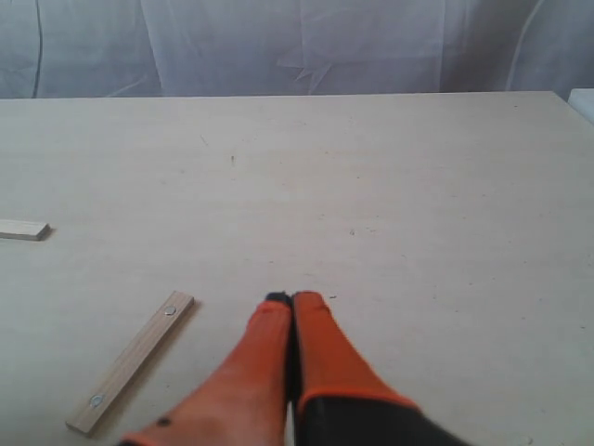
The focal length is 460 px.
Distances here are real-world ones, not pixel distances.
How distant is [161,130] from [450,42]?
0.454m

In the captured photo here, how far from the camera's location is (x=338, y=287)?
1.175 ft

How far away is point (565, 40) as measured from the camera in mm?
699

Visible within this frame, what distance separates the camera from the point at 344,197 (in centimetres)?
45.6

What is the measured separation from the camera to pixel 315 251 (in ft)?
1.289

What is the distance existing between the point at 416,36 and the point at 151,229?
20.00 inches

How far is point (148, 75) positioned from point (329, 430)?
2.635ft

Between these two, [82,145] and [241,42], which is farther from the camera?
[241,42]

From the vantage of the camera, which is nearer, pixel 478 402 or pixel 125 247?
pixel 478 402

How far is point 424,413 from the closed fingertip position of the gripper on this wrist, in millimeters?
196

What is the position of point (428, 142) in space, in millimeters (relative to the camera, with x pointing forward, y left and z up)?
(541, -156, 72)

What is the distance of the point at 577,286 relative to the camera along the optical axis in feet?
1.154

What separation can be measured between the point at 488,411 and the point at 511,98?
48.6 centimetres

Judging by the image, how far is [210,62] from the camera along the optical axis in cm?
75.7

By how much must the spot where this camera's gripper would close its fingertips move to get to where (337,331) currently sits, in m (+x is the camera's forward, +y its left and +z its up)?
(-0.024, -0.009, 0.005)

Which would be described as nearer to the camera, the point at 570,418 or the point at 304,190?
the point at 570,418

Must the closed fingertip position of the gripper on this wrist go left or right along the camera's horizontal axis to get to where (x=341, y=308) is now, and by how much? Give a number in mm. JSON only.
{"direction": "right", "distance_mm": 34}

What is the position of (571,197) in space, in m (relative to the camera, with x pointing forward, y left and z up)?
(0.444, -0.265, 0.006)

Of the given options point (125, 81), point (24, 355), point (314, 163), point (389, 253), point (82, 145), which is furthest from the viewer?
point (125, 81)

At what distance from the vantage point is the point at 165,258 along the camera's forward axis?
391 millimetres

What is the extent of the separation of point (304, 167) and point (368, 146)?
8.8 cm

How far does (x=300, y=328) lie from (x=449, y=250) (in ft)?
1.048

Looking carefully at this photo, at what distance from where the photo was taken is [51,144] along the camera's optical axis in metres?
0.565

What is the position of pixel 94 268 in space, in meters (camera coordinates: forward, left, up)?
(0.384, 0.168, -0.054)

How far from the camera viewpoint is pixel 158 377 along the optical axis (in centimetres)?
30.0

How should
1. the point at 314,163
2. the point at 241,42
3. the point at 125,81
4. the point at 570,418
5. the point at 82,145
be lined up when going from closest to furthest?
the point at 570,418
the point at 314,163
the point at 82,145
the point at 241,42
the point at 125,81

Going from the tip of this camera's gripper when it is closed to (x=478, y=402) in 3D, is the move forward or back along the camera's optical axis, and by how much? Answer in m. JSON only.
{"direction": "forward", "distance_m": 0.158}
